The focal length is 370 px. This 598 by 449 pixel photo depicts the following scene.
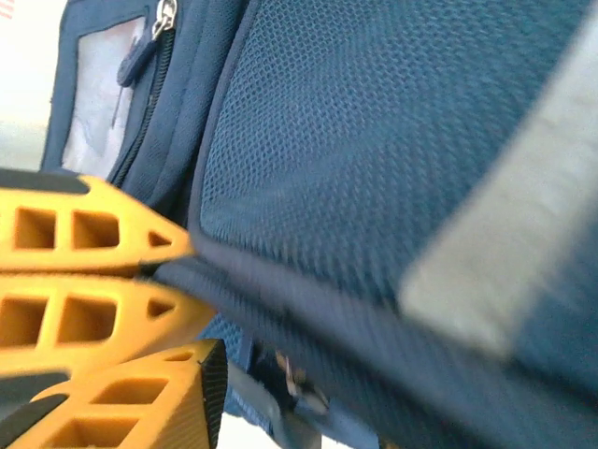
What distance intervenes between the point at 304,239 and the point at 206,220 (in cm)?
3.6

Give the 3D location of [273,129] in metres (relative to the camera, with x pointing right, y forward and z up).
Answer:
(-0.006, 0.096, 0.024)

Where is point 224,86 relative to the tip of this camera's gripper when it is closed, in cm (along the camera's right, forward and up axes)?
(-2.3, 1.8, 7.5)

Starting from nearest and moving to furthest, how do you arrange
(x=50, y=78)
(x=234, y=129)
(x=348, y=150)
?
(x=348, y=150)
(x=234, y=129)
(x=50, y=78)

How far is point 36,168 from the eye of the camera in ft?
1.239

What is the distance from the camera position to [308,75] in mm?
95

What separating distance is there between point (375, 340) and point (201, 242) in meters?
0.053

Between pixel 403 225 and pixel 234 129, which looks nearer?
pixel 403 225

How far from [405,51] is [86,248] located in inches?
3.49

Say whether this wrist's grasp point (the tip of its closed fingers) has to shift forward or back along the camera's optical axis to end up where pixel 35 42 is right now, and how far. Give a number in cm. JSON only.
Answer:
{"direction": "forward", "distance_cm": 34.7}

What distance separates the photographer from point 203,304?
9.4cm

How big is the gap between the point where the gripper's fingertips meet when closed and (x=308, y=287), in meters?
0.032

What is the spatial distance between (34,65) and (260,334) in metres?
0.525

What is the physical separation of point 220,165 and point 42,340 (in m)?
0.058

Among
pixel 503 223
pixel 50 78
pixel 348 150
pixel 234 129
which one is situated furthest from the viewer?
pixel 50 78

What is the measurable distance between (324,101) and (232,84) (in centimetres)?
3.5

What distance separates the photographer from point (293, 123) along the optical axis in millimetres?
93

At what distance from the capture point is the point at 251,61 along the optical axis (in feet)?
0.352

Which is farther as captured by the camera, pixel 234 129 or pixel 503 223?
pixel 234 129

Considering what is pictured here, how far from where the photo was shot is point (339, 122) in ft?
0.280

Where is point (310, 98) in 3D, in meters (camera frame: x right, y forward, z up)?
(0.003, 0.093, 0.031)

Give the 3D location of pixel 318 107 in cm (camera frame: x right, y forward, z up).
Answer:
(0.5, 9.1, 2.8)

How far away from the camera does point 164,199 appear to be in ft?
0.459

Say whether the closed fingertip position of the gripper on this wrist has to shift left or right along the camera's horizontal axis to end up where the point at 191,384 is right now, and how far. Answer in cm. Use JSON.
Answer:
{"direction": "left", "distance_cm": 2.0}

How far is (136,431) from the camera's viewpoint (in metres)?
0.055

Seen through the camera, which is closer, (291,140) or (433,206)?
(433,206)

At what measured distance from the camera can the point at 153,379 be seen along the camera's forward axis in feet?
0.233
